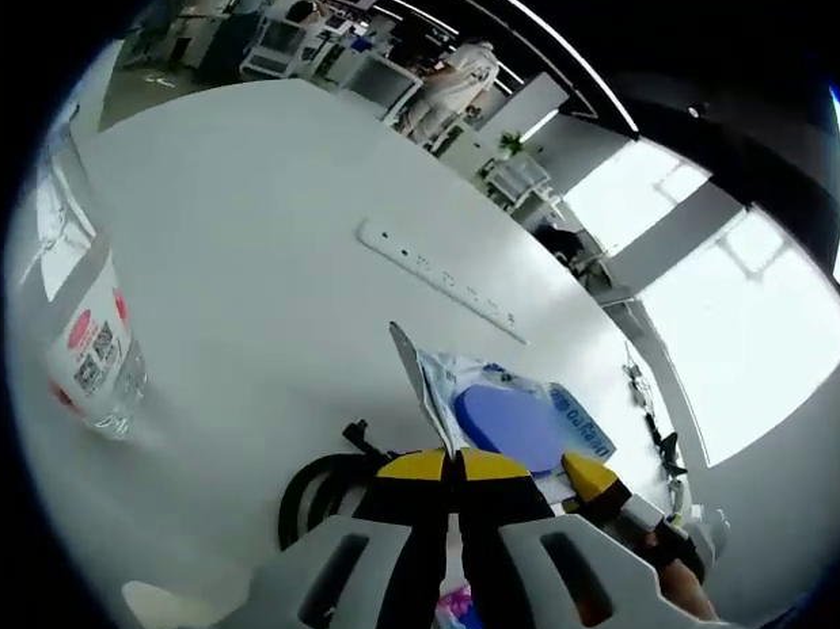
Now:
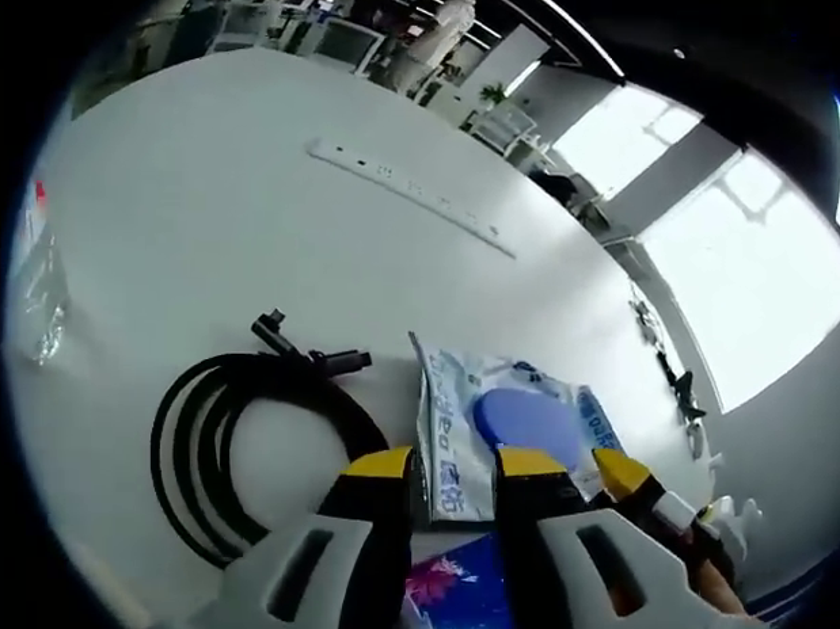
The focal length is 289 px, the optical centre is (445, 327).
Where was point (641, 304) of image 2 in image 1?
[634, 367]
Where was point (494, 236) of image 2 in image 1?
[511, 325]
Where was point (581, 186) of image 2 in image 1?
[587, 242]
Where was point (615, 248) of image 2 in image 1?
[614, 308]
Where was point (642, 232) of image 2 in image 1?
[643, 290]
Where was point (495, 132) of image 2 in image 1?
[509, 182]
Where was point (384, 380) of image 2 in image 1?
hidden
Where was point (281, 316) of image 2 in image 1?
[365, 424]
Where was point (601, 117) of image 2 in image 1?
[612, 171]
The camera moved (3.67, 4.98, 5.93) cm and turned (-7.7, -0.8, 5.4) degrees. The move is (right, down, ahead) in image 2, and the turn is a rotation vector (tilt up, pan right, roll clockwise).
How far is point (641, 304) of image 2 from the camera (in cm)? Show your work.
In image 1: (634, 367)
Lens distortion: too large to triangulate
Estimated depth ≈ 93.9 cm
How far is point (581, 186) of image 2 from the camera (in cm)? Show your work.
In image 1: (587, 242)
Lens distortion: too large to triangulate
Estimated depth ≈ 225.7 cm
